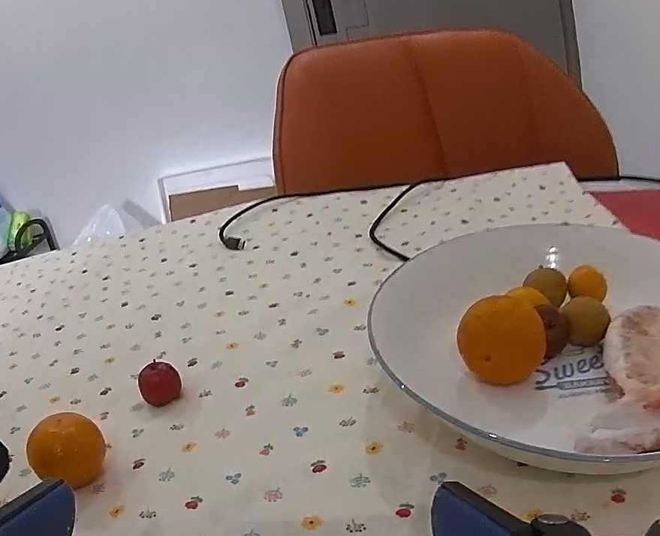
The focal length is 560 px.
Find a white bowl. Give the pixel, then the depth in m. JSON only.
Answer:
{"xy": [415, 283], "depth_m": 0.310}

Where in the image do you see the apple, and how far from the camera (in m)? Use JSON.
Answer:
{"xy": [160, 382], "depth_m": 0.292}

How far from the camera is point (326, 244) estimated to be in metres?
0.47

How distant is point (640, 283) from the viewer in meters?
0.30

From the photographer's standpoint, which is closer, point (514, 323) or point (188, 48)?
point (514, 323)

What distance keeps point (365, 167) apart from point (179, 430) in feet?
1.52

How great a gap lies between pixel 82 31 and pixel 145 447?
69.52 inches

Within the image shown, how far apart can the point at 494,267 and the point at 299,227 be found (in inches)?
8.95

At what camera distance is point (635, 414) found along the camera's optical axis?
181 mm

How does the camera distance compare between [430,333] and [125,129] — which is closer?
[430,333]

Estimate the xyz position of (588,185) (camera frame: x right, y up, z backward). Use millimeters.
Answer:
(271, 93, -542)

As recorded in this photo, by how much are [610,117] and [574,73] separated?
24.2 centimetres

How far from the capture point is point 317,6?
158.1 cm

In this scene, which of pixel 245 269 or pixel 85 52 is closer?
pixel 245 269

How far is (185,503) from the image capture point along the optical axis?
22.2 centimetres

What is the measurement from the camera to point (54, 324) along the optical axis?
0.42 m

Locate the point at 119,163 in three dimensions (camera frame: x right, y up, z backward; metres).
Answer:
(-0.704, 0.375, -1.806)

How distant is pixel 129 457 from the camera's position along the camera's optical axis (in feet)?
0.83

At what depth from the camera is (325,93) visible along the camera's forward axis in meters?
0.66
